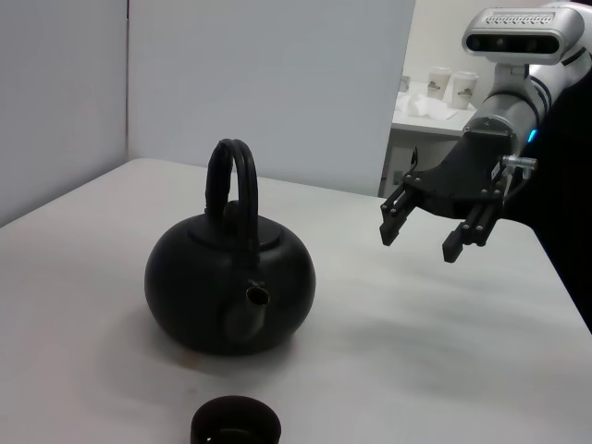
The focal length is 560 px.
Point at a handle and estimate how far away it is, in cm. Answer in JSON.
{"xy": [228, 150], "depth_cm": 40.3}
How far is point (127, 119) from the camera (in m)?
0.859
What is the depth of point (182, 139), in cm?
86.4
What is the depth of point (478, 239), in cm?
42.0
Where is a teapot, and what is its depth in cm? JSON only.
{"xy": [231, 281], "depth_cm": 38.9}
